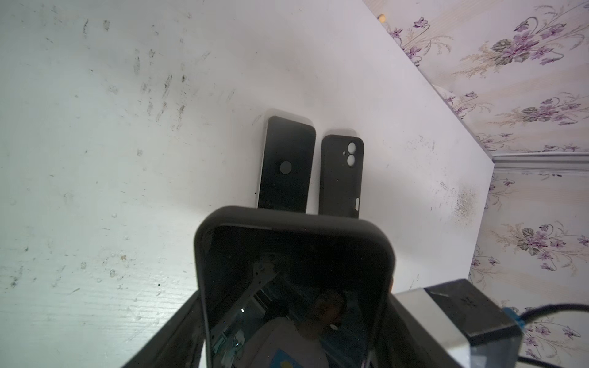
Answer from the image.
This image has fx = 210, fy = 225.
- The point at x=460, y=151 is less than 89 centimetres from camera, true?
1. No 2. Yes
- 2
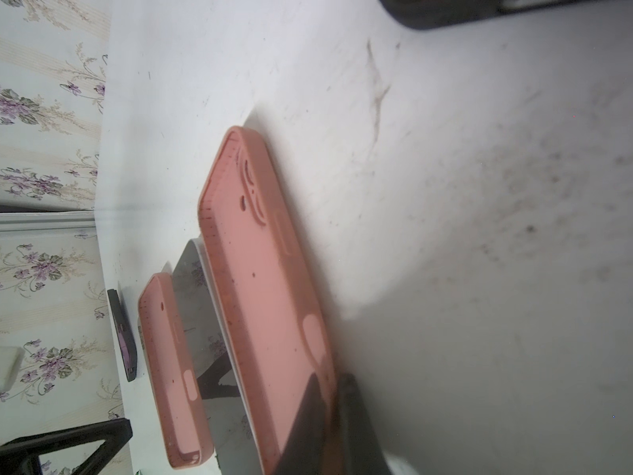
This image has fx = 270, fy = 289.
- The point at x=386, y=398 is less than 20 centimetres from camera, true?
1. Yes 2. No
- 1
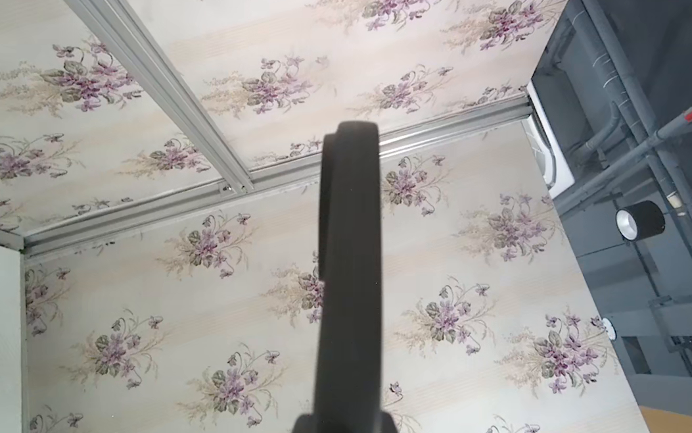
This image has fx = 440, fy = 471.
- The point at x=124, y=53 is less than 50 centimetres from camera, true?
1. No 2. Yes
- 2
